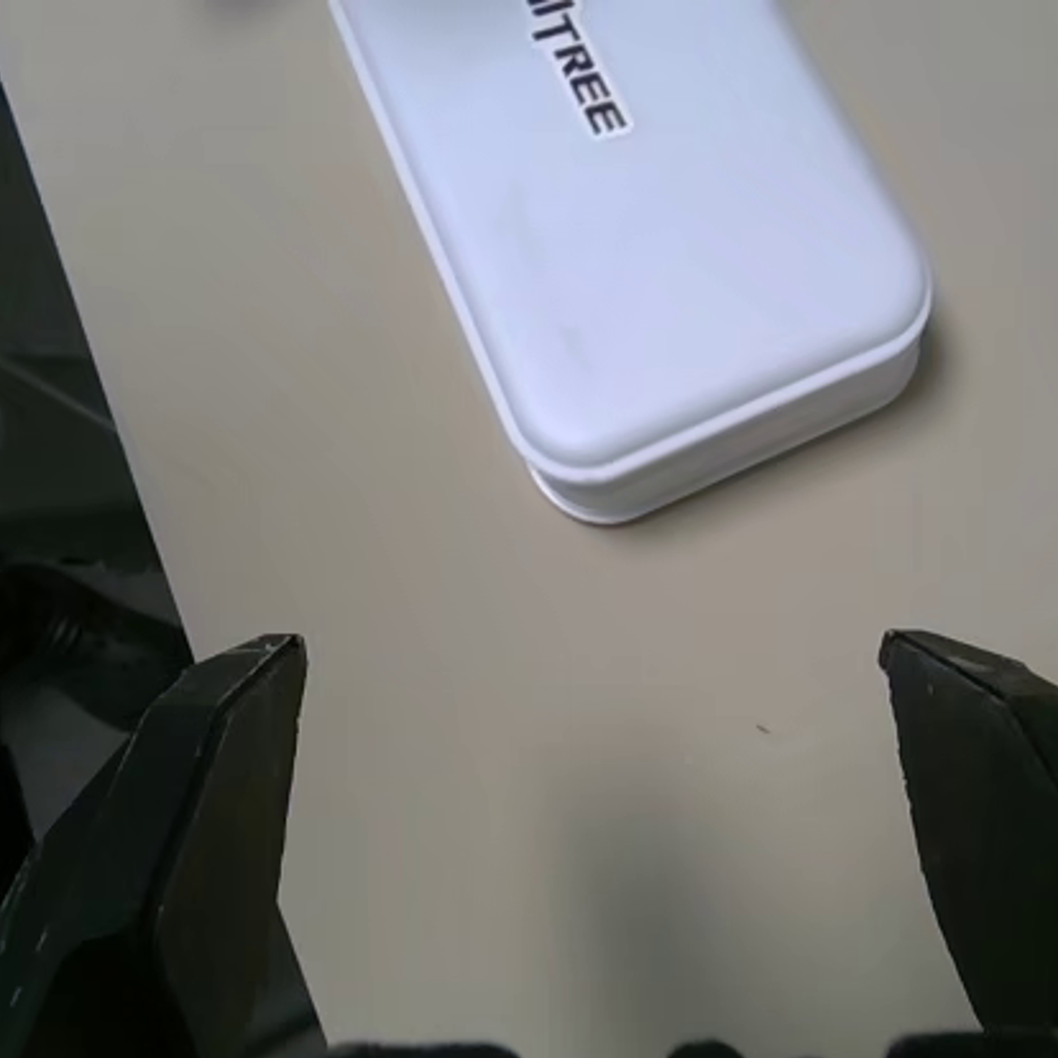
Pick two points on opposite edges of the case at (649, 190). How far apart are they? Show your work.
Physical size ≈ 8.6 cm
Edge pixels: (443, 277), (834, 112)
Size in the image = √((834 − 443)² + (277 − 112)²) = 424 px
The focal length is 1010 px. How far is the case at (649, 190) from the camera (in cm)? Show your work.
Distance = focal length × physical size ÷ size in the image = 1010 × 8.6 ÷ 424 = 20.5 cm
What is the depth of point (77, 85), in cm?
27.1
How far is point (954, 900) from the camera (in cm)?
10.3
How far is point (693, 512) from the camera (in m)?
0.21
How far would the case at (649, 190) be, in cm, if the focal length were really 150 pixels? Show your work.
Distance = focal length × physical size ÷ size in the image = 150 × 8.6 ÷ 424 = 3.0 cm
